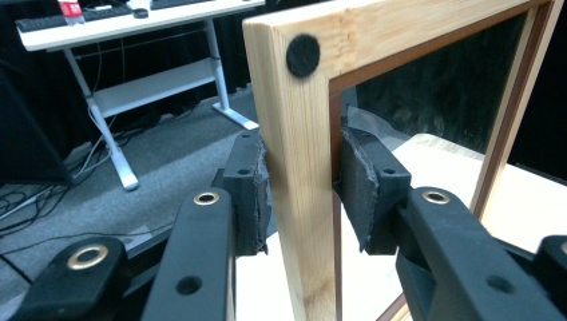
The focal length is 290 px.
the surface at 15,270 z-depth:
1.11 m
the surface at 23,147 camera distance:
1.20 m
depth of the surface at 135,169:
1.60 m
the surface at 157,118 depth:
1.98 m
